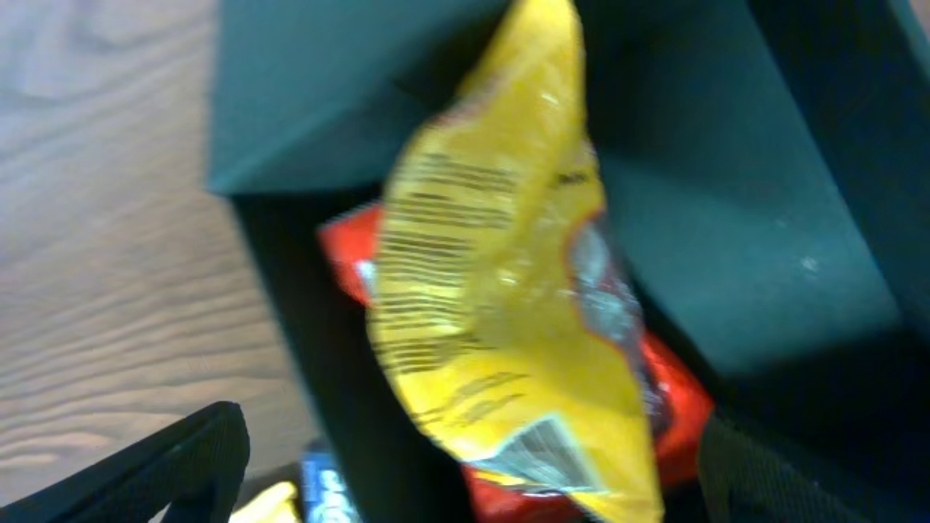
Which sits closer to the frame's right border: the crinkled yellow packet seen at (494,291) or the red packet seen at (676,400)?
The red packet.
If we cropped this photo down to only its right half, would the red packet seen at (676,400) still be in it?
Yes.
